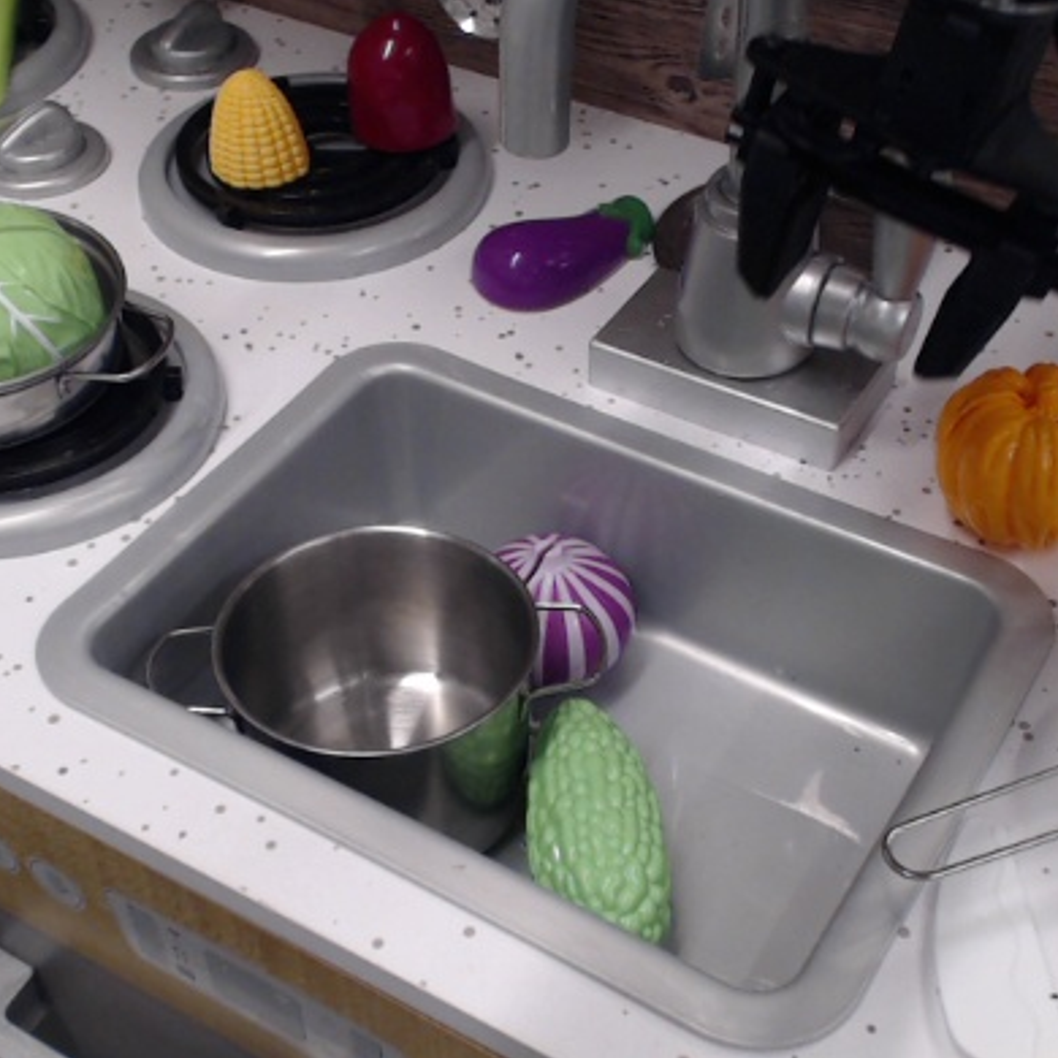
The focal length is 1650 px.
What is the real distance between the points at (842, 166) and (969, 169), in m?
0.038
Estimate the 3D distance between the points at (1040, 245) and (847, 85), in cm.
6.4
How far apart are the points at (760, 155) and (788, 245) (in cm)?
3.9
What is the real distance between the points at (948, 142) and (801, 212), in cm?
6.2
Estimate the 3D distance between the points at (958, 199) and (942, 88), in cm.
3.8
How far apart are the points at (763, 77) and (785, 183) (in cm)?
2.8
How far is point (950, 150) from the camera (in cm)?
40.8
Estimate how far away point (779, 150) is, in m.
0.430
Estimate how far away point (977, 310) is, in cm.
42.9
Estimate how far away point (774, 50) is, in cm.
42.7
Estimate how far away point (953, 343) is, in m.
0.441
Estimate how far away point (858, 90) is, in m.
0.421
